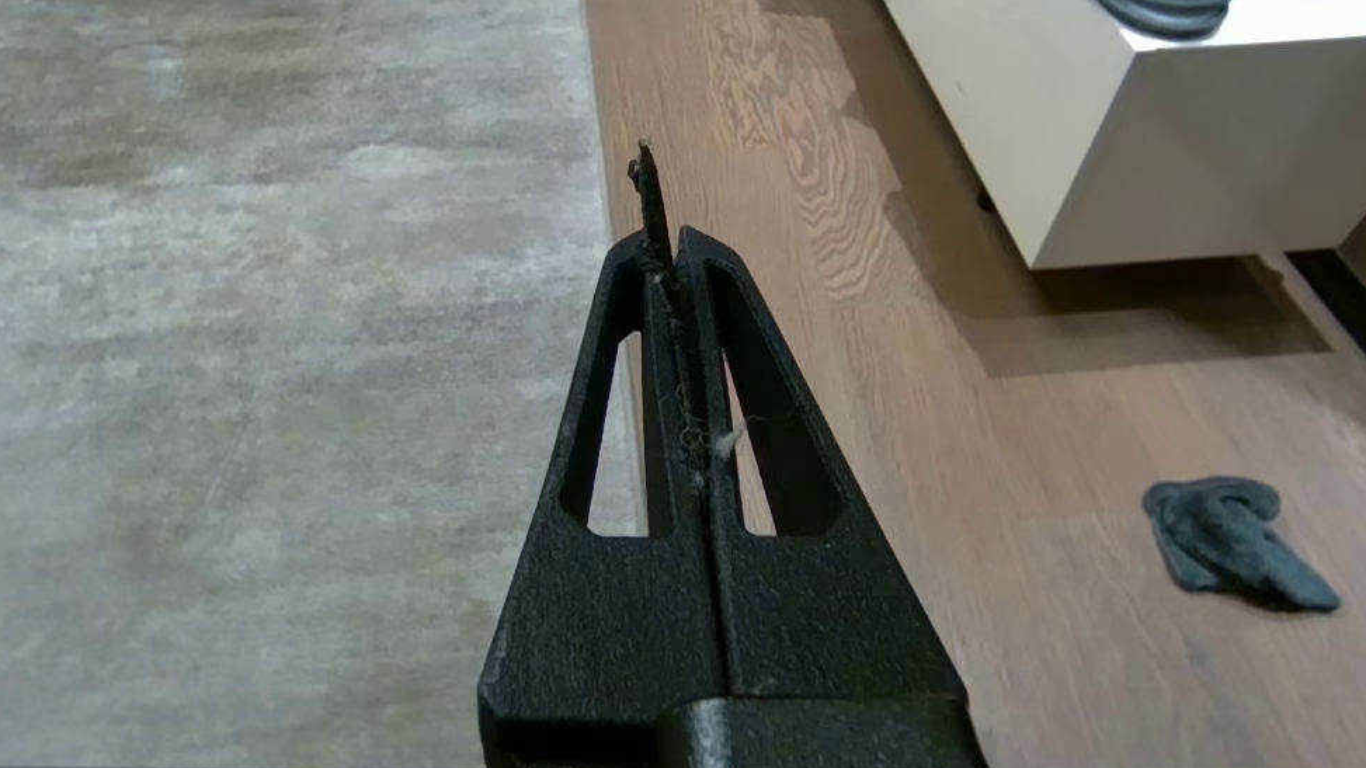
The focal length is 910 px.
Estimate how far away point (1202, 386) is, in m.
1.05
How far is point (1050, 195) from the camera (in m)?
0.97
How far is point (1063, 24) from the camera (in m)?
0.92
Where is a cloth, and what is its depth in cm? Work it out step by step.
Position in the image: (1230, 545)
Opposite edges: (1232, 594), (1255, 480)
Size in the image = sqrt((1255 - 1232)^2 + (594 - 480)^2) = 116 px
Actual size: about 11.8 cm
Distance from the camera = focal length * actual size / size in the image = 910 * 11.8 / 116 = 92.6 cm
